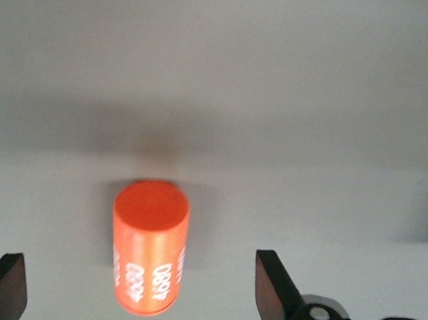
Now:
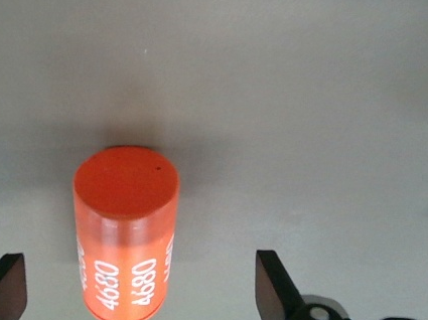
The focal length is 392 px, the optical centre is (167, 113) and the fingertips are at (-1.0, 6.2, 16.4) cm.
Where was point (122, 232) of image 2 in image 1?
[147, 243]
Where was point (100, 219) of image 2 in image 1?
[132, 233]
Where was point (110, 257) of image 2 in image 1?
[138, 261]
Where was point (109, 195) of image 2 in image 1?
[139, 216]
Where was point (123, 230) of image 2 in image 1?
[148, 242]
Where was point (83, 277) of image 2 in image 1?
[116, 276]
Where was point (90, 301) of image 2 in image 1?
[120, 295]
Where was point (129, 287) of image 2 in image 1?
[150, 284]
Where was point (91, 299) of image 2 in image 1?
[121, 293]
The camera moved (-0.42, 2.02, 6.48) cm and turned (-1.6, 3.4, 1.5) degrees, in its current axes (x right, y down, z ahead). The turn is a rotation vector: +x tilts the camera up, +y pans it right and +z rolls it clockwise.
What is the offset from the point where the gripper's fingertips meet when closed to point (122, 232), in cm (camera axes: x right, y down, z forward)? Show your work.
Match in image 1: (147, 243)
Lens distortion: small
Without the rotation = (147, 243) rotated by (1.6, -3.4, -1.5) degrees = (127, 232)
Shift in x = 127 - 122 = 5 px, too small to triangulate
Estimated depth: about 15.8 cm
Right of the camera = (x - centre x) * depth / focal length = (122 - 167) * 15.8 / 392 = -1.8 cm
Down from the camera = (y - centre y) * depth / focal length = (232 - 113) * 15.8 / 392 = 4.8 cm
Offset = (right, down, depth) - fingertips = (-1.8, 4.8, 15.8) - (-1.0, 6.2, 16.4) = (-0.8, -1.4, -0.6) cm
Would closing now pinch that exact spot? maybe
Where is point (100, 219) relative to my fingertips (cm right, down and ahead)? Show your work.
Match in image 1: (132, 233)
Lens distortion: small
Without the rotation = (132, 233) rotated by (1.6, -3.4, -1.5) degrees = (112, 223)
Shift in x = 112 - 100 = 12 px
Pixels from centre = 112 - 167 = -55 px
Depth = (focal length * move right - pixels from centre * move ahead) / shift = (392 * (-0.42) - (-55) * 6.48) / 12 = (-164.64 - (-356.4)) / 12 = 191.76 / 12 = 16.0 cm
Right of the camera = (x - centre x) * depth / focal length = (100 - 167) * 16.0 / 392 = -2.7 cm
Down from the camera = (y - centre y) * depth / focal length = (219 - 113) * 16.0 / 392 = 4.3 cm
Offset = (right, down, depth) - fingertips = (-2.7, 4.3, 16.0) - (-1.0, 6.2, 16.4) = (-1.7, -1.9, -0.4) cm
Would closing now pinch that exact spot? no
